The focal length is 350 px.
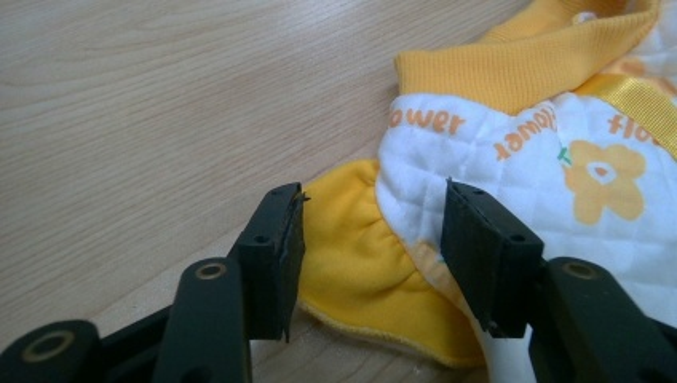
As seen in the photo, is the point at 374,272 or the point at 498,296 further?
the point at 374,272

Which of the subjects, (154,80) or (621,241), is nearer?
(621,241)

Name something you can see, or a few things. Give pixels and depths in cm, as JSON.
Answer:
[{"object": "yellow sleeve", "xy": [352, 240], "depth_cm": 9.5}]

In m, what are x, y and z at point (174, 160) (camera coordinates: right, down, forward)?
(-0.058, -0.011, 0.123)

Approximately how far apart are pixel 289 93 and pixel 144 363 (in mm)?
103

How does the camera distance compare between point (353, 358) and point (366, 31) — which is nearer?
point (353, 358)

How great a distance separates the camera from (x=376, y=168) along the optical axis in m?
0.103

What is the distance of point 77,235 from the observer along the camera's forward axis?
11.1cm

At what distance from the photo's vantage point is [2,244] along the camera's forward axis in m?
0.109

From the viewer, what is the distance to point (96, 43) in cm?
14.4

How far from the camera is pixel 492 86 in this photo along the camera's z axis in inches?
4.30

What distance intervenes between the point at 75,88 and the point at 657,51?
21.6 cm

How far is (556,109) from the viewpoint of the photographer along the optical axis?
107 millimetres

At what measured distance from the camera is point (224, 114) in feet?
0.431

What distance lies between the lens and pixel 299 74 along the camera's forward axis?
0.140 meters

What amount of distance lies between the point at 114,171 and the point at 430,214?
10.8 centimetres

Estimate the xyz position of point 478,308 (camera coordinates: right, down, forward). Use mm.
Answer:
(30, 25, 75)
